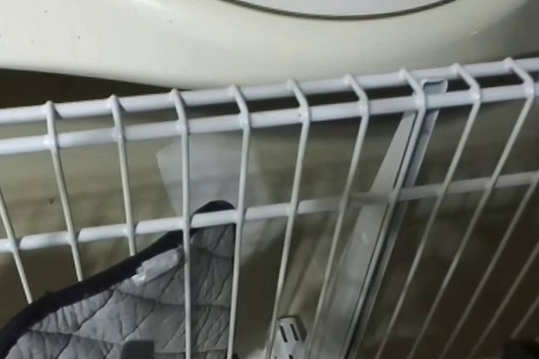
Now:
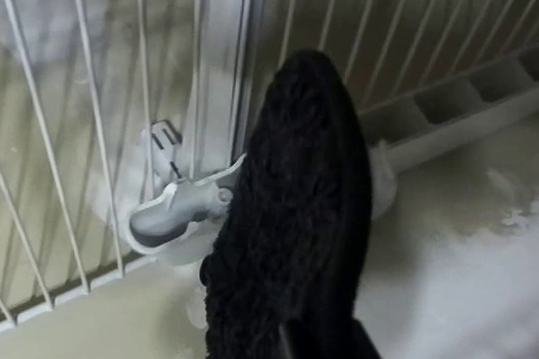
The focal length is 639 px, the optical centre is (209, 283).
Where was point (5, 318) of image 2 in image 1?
out of view
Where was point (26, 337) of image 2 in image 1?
out of view
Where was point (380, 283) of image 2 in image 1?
out of view
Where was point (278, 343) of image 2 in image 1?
moved
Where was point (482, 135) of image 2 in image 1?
out of view
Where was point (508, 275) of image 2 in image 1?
out of view
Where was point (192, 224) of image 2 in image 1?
out of view
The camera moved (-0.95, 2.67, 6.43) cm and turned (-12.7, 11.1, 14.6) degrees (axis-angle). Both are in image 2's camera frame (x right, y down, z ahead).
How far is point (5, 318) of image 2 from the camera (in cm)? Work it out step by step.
Match in image 1: out of view, so can't triangulate
Depth ~ 45.0 cm
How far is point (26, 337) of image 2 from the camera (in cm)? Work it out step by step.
Match in image 1: out of view, so can't triangulate
Depth ~ 44.0 cm
